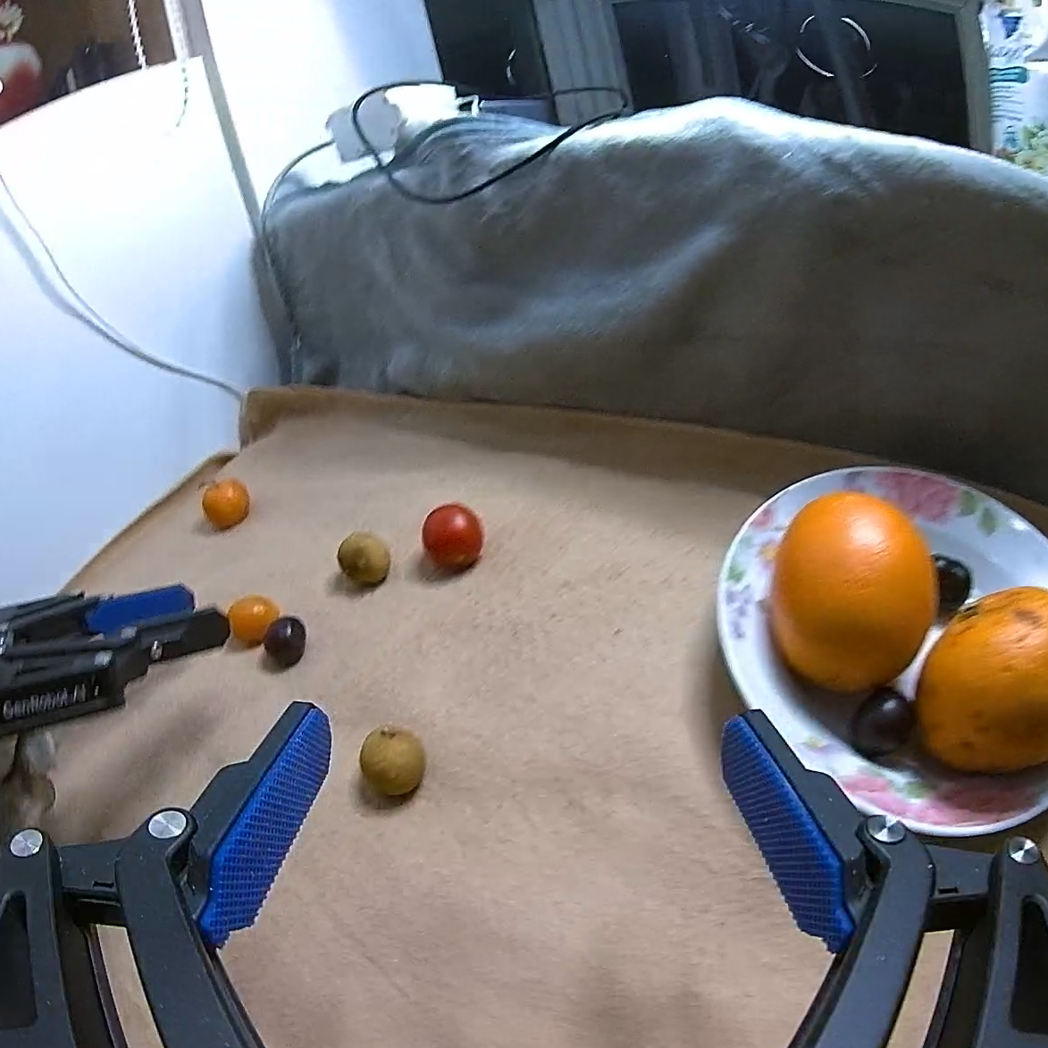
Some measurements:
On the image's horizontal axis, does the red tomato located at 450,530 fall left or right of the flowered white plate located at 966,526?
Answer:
left
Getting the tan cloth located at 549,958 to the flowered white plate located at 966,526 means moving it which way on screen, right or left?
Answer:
right
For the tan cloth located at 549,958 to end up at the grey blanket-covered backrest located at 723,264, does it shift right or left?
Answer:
right
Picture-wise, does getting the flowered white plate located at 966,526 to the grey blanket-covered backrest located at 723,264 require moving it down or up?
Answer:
up
